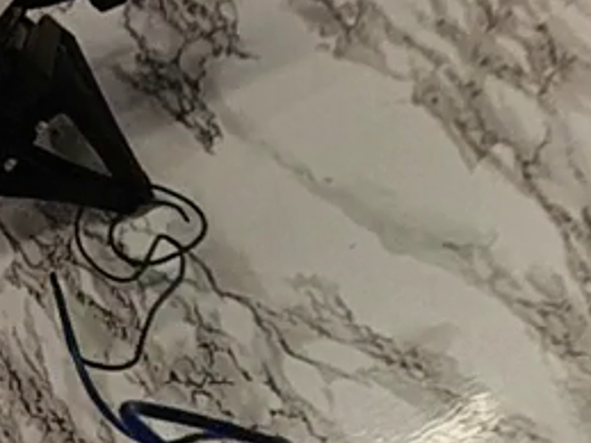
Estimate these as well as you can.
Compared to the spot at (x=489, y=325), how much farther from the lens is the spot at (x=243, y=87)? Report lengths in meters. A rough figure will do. 0.05 m
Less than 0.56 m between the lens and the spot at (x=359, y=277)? yes
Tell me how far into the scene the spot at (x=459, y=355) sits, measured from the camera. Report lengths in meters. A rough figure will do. 0.32 m
